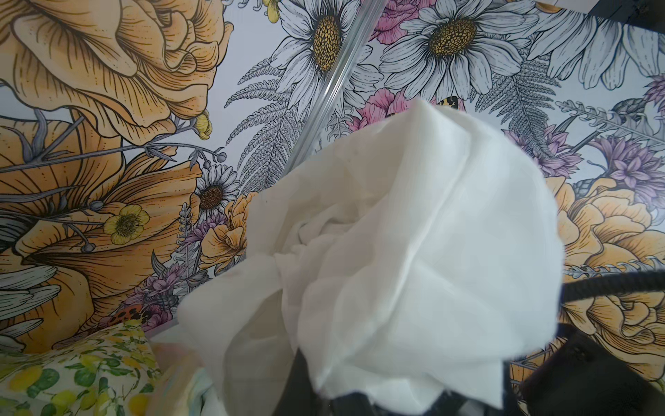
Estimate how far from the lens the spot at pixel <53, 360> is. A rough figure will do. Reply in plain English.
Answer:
The spot at pixel <53, 360> sits about 26 cm away.
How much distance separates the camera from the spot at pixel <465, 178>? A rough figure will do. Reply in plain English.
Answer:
6 cm or so.
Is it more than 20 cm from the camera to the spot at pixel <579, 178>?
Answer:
Yes.
